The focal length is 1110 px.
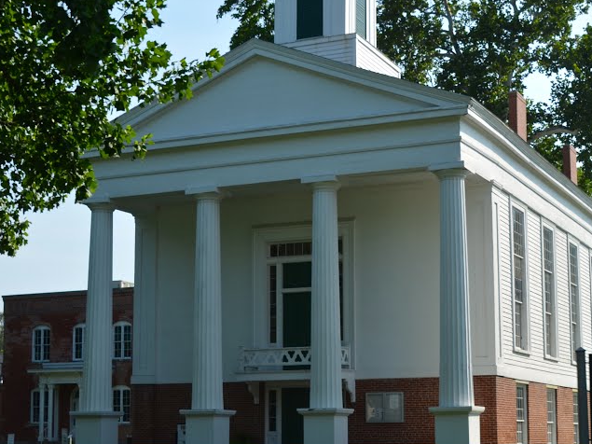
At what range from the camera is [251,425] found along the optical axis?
3058cm

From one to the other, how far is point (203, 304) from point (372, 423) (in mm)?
5437

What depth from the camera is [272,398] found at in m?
31.0

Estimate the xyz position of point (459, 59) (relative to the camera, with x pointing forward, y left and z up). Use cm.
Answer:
(4889, -721, 719)

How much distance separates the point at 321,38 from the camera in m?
31.8

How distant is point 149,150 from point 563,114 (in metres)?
23.1

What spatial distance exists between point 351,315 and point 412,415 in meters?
3.12

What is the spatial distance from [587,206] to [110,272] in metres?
17.7

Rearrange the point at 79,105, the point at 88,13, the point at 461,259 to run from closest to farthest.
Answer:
the point at 88,13, the point at 79,105, the point at 461,259

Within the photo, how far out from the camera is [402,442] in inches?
1126

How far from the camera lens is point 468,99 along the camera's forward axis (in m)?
25.9

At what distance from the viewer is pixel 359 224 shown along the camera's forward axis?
30366 millimetres

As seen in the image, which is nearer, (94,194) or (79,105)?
(79,105)

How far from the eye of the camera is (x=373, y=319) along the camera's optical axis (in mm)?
29625

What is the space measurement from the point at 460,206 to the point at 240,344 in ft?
27.8

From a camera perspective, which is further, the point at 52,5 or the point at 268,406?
the point at 268,406

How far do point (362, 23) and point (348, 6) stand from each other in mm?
1155

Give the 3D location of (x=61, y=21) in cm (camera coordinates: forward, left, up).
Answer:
(1490, 311, 266)

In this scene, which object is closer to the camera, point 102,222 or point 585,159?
point 102,222

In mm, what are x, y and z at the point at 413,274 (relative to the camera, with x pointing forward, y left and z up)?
(29476, -3133, -1405)

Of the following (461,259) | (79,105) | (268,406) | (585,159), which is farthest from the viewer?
(585,159)

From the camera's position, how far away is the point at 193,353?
29153 millimetres

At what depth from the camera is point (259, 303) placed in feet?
102
